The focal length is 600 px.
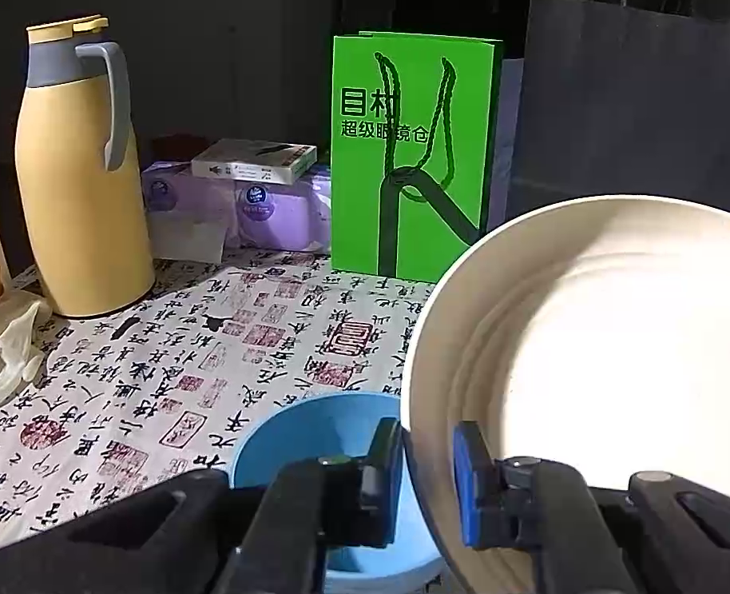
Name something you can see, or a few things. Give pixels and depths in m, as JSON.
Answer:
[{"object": "yellow thermos jug", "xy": [83, 179], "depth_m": 0.556}, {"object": "patterned tablecloth", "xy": [155, 379], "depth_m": 0.533}, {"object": "green paper bag", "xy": [414, 155], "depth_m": 0.633}, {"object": "blue bowl", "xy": [295, 428], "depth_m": 0.395}, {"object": "large cream plate", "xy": [674, 379], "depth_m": 0.195}]

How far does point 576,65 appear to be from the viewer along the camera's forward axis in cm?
54.0

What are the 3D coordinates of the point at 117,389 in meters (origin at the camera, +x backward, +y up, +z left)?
(-0.511, -0.084, 0.228)

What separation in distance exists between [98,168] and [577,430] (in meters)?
0.538

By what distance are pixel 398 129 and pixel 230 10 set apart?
2490 mm

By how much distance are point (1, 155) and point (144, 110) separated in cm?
95.5

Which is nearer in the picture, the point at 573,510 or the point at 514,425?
the point at 573,510

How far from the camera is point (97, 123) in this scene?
545 millimetres

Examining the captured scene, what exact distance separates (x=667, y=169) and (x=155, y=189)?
616 mm

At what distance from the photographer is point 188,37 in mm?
2753

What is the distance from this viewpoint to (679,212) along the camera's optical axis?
21.3 cm

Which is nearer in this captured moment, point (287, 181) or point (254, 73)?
point (287, 181)

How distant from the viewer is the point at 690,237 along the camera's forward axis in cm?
21.4

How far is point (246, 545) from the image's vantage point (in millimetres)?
73

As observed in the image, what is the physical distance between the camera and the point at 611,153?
0.557 metres

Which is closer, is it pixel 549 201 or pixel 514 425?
pixel 514 425

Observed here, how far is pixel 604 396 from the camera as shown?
0.637ft

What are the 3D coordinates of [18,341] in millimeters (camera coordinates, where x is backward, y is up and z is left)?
(-527, -45, 350)
